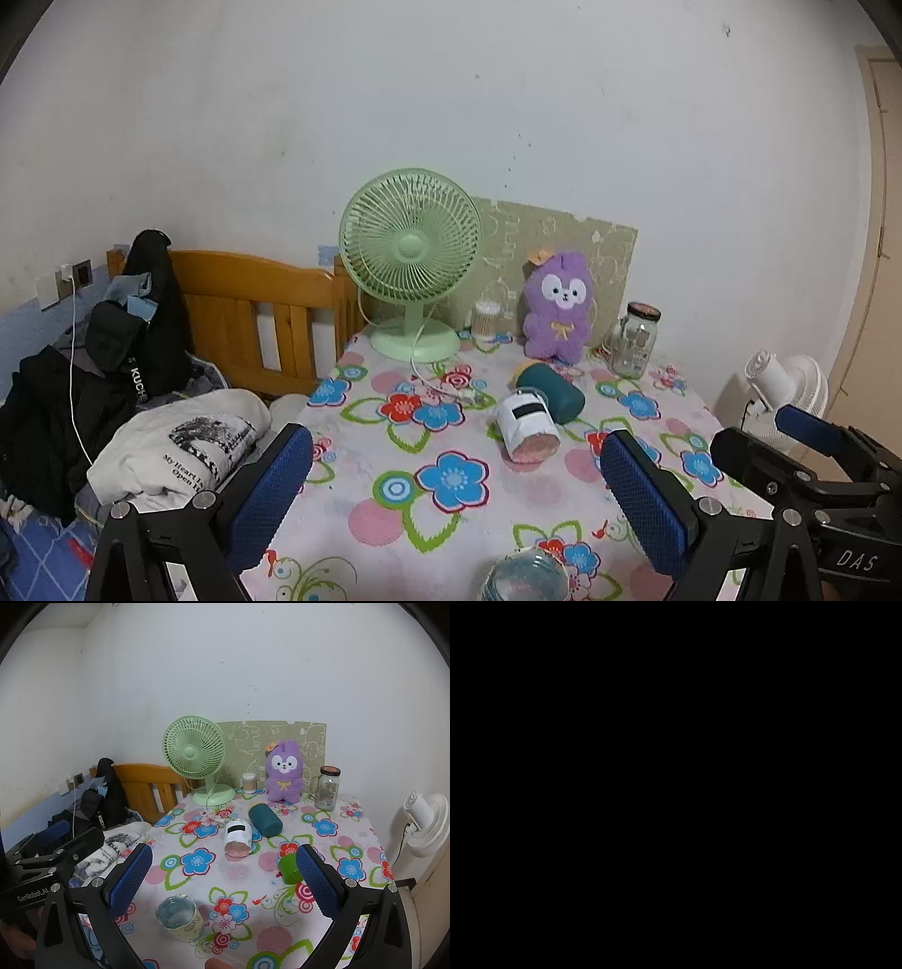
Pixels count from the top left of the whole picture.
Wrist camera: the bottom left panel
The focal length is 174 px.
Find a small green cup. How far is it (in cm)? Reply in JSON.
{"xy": [290, 869], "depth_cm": 28.7}
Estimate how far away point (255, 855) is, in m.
0.388
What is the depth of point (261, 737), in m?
0.631
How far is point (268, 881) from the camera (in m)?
0.315
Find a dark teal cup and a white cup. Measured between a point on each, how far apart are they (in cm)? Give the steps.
Dark teal cup: at (266, 819), depth ≈ 43.5 cm
White cup: at (237, 835), depth ≈ 36.9 cm
Offset across the image ≈ 8.2 cm
Depth offset = 43.5 − 36.9 = 6.6 cm
Straight-line distance = √(offset across the image² + depth offset²) = √(8.2² + 6.6²) = 10.5 cm
